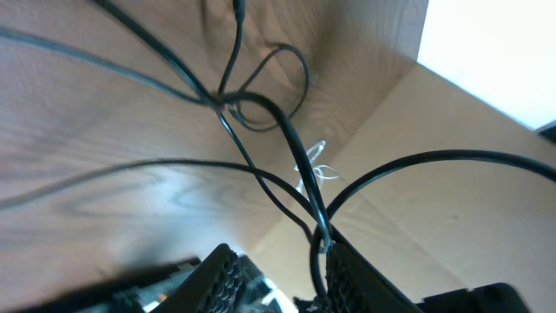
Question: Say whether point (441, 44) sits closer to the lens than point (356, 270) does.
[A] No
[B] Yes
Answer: A

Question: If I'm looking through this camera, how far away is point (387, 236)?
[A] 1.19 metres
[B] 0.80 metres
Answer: B

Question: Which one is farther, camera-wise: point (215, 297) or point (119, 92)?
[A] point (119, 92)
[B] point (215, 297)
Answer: A

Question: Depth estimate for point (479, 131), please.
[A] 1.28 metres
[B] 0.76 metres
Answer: B

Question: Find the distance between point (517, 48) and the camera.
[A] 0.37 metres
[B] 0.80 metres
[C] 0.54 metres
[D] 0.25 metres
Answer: C

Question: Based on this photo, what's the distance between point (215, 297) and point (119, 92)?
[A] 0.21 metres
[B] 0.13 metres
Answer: A

